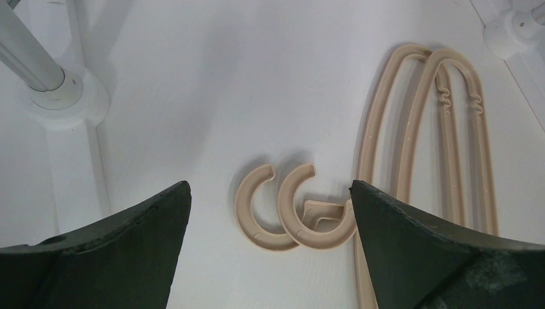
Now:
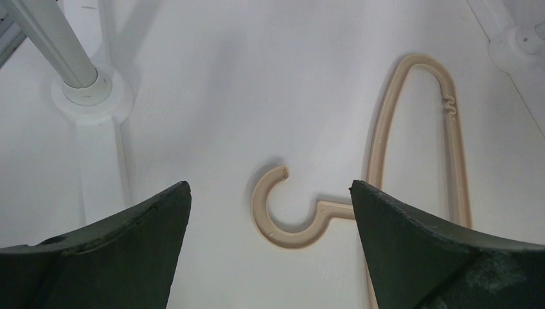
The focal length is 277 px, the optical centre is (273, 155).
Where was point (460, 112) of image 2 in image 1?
[454, 102]
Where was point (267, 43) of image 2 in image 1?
[250, 35]
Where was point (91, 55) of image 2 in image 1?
[58, 55]
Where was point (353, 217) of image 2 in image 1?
[342, 217]
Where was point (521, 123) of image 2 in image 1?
[517, 113]
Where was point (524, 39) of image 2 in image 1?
[521, 24]
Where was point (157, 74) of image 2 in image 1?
[134, 72]
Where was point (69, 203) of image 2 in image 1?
[43, 212]
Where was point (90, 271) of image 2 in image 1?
on the gripper
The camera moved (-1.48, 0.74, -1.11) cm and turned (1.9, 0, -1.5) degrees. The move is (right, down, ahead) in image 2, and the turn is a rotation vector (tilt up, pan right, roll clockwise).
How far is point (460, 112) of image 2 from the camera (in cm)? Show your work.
In image 1: (454, 102)
Lens distortion: small
With the camera's turn undone = (454, 102) rotated by (-1.9, 0, 1.5) degrees = (454, 116)
Disparity in x = 454 - 460 = -6 px, too small to triangulate
Depth by eye ≈ 34.2 cm
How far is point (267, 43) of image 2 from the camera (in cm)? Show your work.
In image 1: (250, 35)
Lens distortion: small
With the camera's turn undone = (250, 35) rotated by (-1.9, 0, 1.5) degrees = (253, 45)
Disparity in x = 253 - 267 = -14 px
Pixels from centre = 253 - 273 = -20 px
Depth = (focal length × move right - pixels from centre × move ahead) / disparity = (277 × (-1.48) - (-20) × (-1.11)) / (-14) = (-409.96 - 22.2) / (-14) = -432.16 / (-14) = 30.9 cm
